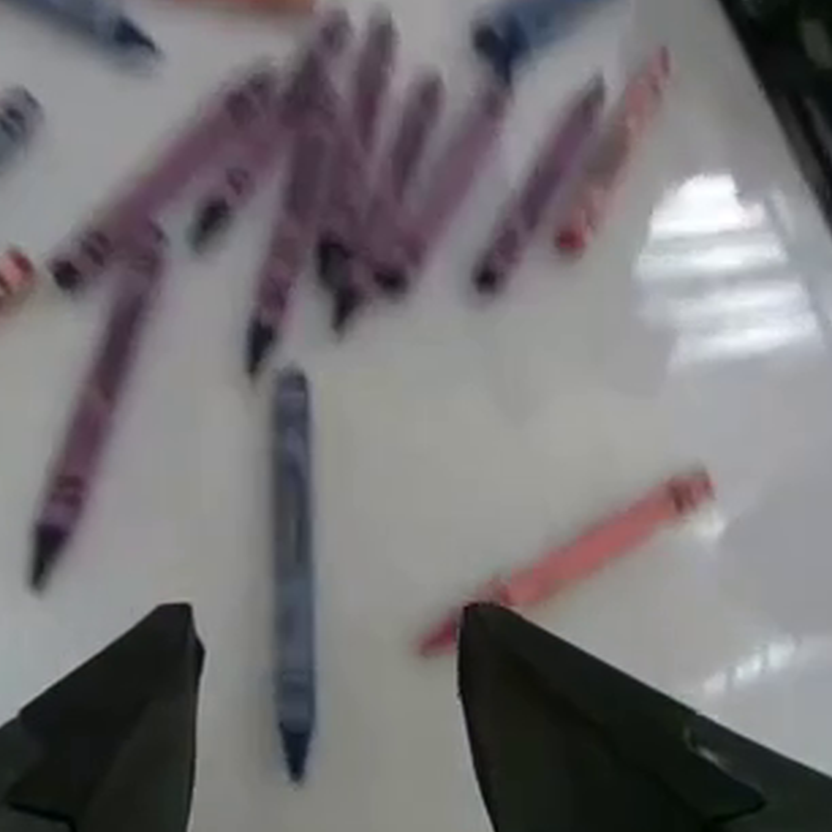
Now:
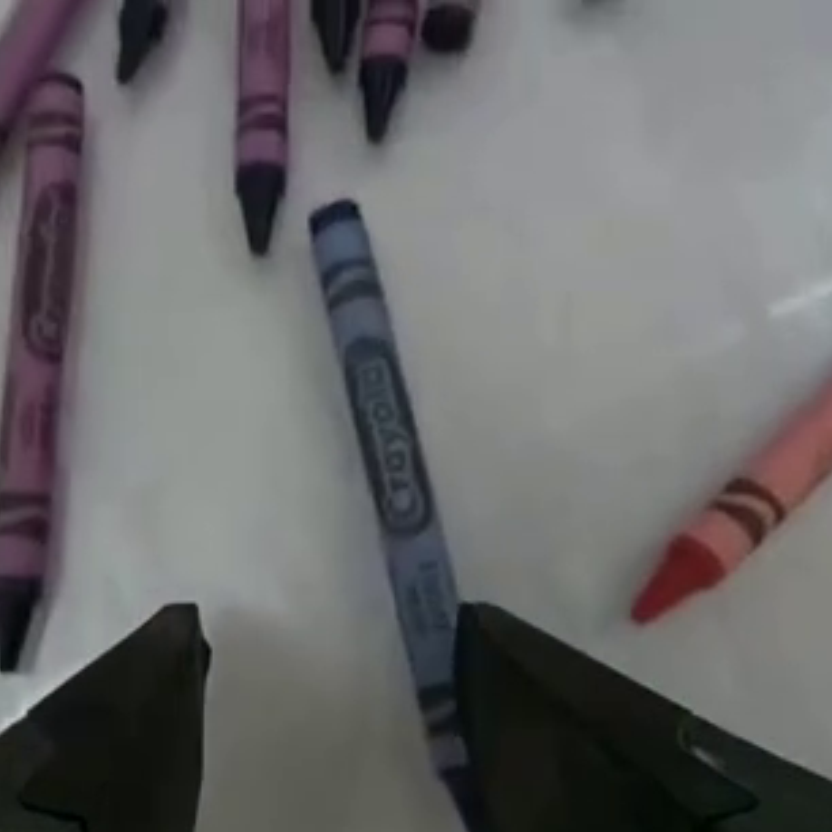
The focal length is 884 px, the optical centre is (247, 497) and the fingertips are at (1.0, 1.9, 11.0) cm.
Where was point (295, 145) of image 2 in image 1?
[286, 318]
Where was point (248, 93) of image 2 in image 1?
[267, 277]
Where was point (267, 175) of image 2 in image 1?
[265, 330]
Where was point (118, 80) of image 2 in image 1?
[188, 242]
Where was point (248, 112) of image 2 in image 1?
[264, 289]
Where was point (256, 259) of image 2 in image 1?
[248, 378]
